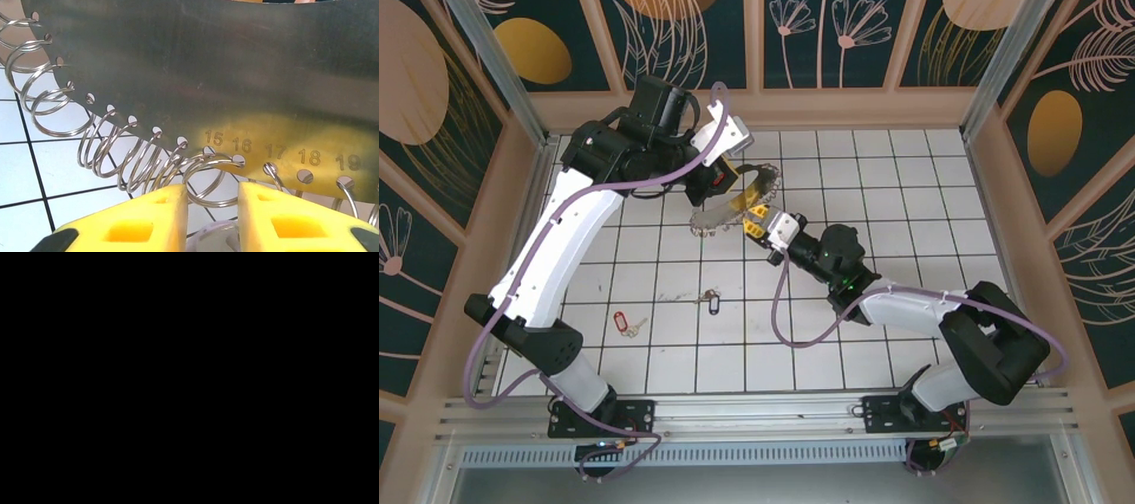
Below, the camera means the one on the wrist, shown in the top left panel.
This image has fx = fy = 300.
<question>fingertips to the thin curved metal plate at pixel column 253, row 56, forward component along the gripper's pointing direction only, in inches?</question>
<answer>0.6in forward.</answer>
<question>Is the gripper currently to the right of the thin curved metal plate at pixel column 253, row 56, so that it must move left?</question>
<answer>No.</answer>
